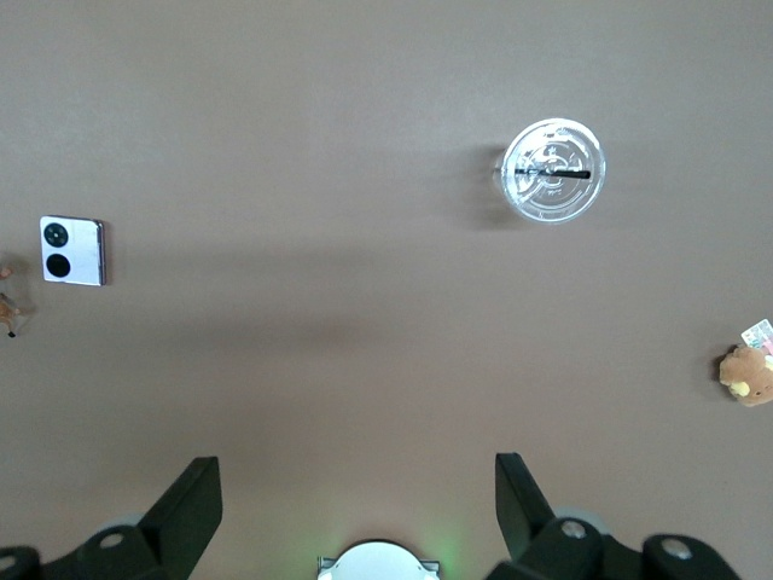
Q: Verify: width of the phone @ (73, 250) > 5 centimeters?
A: yes
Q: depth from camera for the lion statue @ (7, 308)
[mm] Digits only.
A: 618
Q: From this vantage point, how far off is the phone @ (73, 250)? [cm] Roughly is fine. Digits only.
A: 60
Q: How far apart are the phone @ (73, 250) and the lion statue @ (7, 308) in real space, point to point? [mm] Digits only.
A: 130
